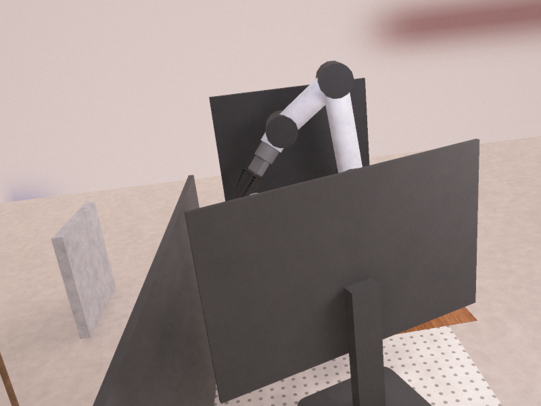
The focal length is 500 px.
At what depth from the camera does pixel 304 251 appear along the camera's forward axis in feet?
2.592

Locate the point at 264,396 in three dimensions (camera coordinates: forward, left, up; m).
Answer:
(1.018, 0.013, -0.395)

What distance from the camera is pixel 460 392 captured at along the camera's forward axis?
965 mm

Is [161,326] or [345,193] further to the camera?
[161,326]

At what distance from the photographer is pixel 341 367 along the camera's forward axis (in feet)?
3.520

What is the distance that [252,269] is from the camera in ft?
2.494

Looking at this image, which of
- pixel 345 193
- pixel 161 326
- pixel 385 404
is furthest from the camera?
pixel 161 326

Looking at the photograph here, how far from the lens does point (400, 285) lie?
894 millimetres

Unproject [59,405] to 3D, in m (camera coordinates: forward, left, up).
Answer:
(2.435, 1.030, -0.991)

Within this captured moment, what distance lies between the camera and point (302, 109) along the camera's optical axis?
64.04 inches

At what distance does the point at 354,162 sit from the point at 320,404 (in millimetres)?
885

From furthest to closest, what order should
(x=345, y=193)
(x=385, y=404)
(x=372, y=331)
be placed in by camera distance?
(x=385, y=404) → (x=372, y=331) → (x=345, y=193)

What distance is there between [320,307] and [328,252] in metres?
0.099

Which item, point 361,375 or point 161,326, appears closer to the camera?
point 361,375

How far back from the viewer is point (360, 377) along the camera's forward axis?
34.51 inches

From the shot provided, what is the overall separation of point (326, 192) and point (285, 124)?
911mm

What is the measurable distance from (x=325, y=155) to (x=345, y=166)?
234 millimetres

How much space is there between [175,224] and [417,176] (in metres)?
0.798

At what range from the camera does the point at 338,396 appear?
97.8 cm

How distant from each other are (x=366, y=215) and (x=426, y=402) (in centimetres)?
39.7

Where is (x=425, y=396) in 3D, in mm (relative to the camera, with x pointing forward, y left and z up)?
(964, -301, -375)

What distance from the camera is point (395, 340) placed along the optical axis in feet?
3.737
